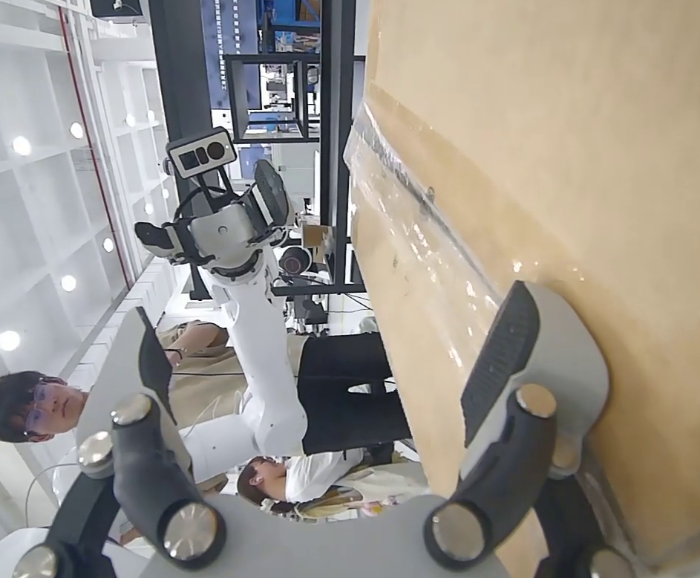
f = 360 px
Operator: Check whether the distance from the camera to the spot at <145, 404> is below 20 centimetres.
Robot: Yes
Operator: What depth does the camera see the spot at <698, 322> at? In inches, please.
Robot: 2.4 inches
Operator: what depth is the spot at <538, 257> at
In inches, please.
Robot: 4.0 inches
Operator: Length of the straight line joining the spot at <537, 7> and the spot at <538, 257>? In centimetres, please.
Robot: 7.1 centimetres
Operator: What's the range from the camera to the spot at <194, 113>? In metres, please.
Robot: 0.735 metres
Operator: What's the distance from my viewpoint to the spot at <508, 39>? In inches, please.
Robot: 4.1 inches
